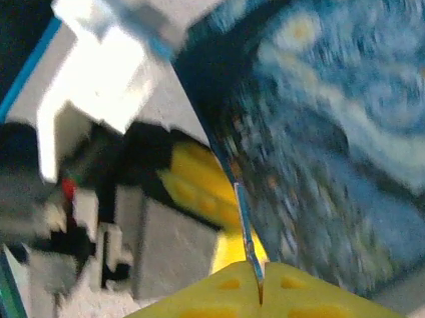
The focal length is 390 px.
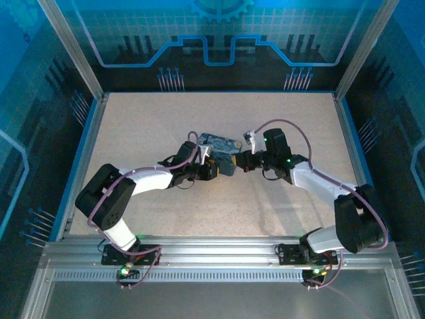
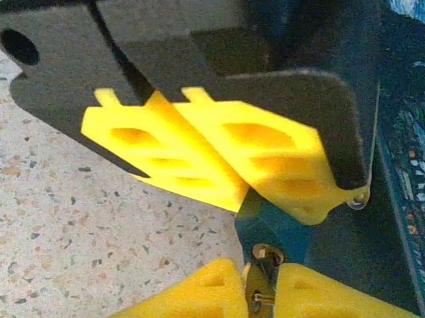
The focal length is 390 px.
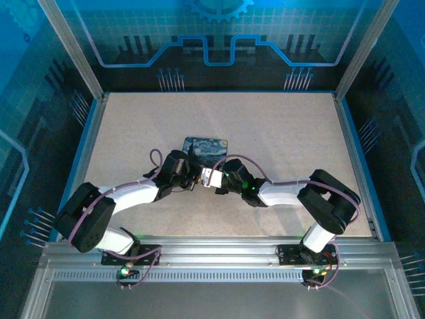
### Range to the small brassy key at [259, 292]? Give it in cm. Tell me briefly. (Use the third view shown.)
Maybe 8.7 centimetres.

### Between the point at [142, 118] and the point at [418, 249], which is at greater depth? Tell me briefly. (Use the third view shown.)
Probably the point at [418, 249].

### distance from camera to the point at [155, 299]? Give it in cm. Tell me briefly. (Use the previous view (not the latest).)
Roughly 7.6 centimetres.

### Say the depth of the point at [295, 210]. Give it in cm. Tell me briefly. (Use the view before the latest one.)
About 9.2 centimetres.

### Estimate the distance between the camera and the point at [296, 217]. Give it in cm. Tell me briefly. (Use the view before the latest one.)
I'd estimate 9.6 centimetres.

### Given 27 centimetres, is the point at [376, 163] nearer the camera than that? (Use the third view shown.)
yep

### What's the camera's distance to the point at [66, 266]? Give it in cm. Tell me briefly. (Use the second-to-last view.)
Roughly 14.5 centimetres.

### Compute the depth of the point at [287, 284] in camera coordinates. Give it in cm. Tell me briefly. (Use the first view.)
Looks like 8.1 centimetres.

